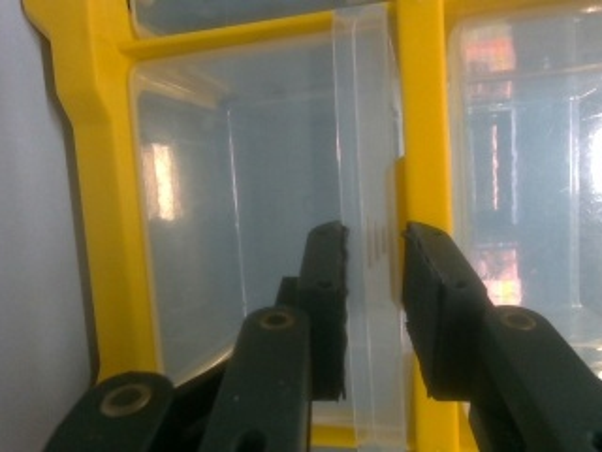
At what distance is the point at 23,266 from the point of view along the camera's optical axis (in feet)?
0.408

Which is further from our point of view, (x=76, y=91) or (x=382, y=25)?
(x=76, y=91)

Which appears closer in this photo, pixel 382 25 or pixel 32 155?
pixel 382 25

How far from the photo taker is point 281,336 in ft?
0.216

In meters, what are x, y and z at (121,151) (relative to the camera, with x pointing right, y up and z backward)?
(-0.054, 0.023, -0.130)

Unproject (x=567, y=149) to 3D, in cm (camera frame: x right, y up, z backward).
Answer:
(11.3, 3.2, -16.4)

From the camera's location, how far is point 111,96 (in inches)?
4.99

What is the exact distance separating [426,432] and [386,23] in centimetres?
11.0

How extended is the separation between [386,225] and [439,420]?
0.059 m

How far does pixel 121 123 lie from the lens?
12.9 centimetres

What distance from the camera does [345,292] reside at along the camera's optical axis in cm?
8.5

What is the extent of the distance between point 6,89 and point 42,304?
6.2 centimetres

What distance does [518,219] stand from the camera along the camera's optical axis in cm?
17.1

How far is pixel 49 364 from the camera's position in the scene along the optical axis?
131 mm

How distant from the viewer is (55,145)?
136 mm

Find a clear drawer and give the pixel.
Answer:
[251, 234]

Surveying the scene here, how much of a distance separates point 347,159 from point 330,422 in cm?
6.5

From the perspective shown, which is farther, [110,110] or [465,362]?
[110,110]
